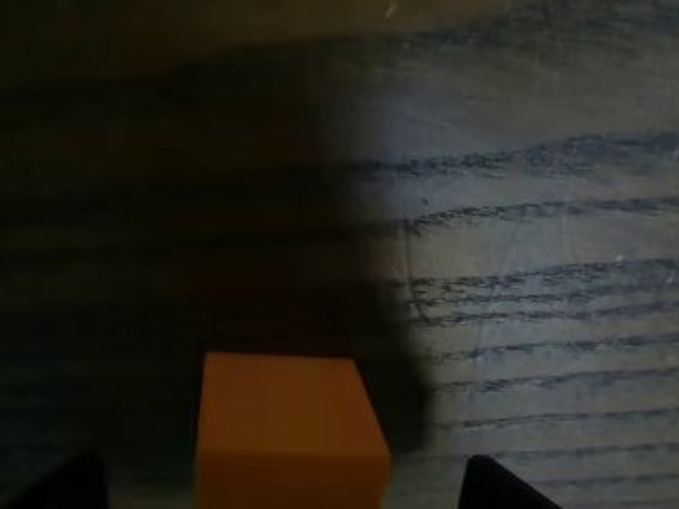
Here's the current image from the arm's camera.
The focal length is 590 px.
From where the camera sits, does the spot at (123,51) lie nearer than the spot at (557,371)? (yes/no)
yes
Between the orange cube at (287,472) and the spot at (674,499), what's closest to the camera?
orange cube at (287,472)
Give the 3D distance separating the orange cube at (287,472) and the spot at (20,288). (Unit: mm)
51
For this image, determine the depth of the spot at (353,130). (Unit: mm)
89
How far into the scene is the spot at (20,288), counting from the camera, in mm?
87
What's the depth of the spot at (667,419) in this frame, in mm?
117
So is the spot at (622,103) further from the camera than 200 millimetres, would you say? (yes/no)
no
